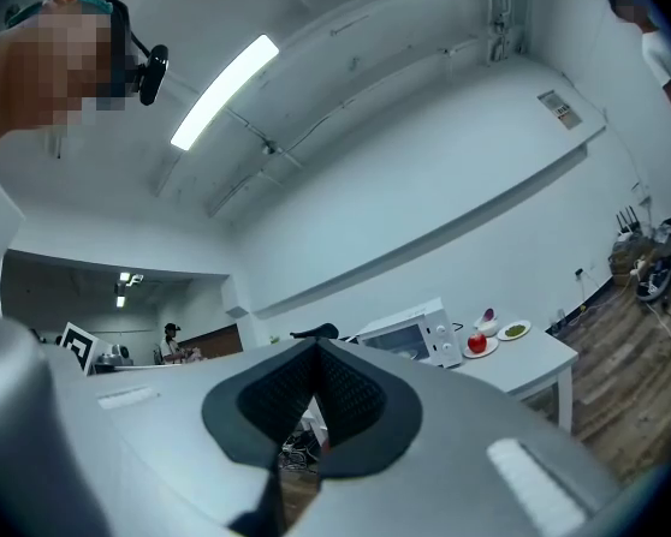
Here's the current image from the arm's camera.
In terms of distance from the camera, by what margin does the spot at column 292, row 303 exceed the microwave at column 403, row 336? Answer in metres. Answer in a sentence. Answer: The distance from the camera to the spot at column 292, row 303 exceeds that to the microwave at column 403, row 336 by 1.44 meters.
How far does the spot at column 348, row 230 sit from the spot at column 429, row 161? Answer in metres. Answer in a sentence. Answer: From the spot at column 429, row 161 to the spot at column 348, row 230 it is 1.12 meters.
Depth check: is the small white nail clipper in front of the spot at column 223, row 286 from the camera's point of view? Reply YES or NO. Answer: I can't find the small white nail clipper in this picture.
